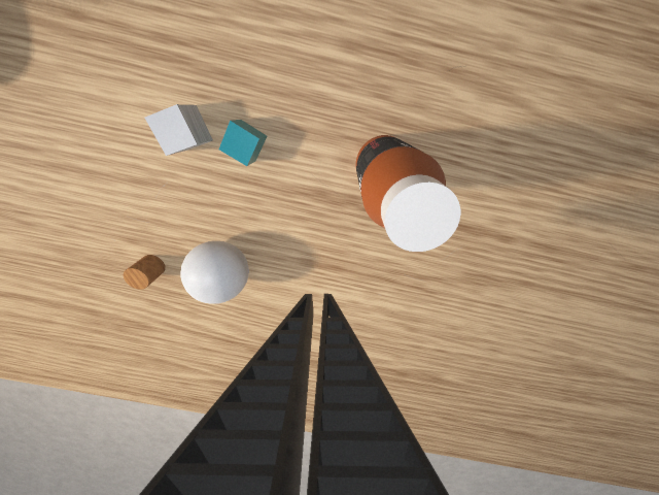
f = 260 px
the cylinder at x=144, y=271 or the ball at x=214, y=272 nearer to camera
The ball.
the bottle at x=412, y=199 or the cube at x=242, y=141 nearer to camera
The bottle.
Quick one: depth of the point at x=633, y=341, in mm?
291 mm.
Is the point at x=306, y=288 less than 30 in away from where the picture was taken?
Yep.
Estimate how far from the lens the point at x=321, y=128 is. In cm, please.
20.8 cm.
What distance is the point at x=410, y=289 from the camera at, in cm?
27.3 cm.
